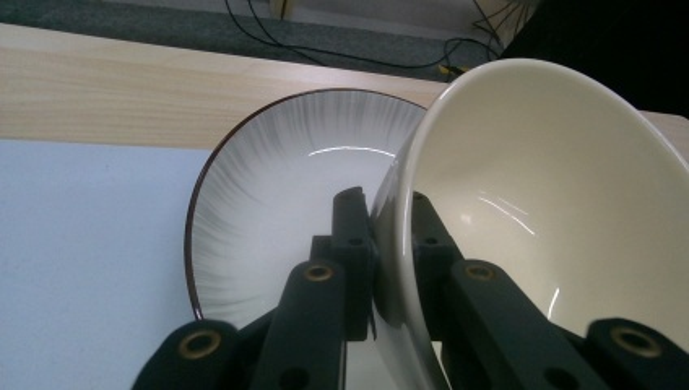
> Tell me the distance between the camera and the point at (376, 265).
~3.2 inches
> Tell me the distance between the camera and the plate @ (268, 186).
~7.0 inches
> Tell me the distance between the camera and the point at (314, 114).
~7.6 inches
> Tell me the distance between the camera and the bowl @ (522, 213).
~5.5 inches
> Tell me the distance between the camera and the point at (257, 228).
~6.6 inches
